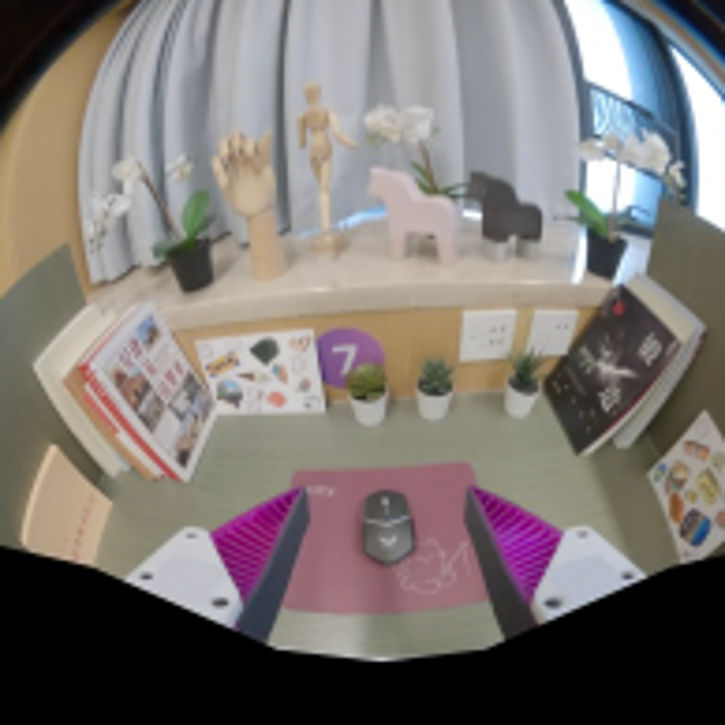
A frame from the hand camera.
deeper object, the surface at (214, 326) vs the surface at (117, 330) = The surface at (214, 326)
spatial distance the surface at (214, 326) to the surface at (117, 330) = 168 mm
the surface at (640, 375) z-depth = 337 mm
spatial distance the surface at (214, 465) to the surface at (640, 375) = 671 mm
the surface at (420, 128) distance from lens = 437 mm
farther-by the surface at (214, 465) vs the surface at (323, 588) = 162 mm
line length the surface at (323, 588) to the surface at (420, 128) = 684 mm
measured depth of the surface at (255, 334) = 498 mm
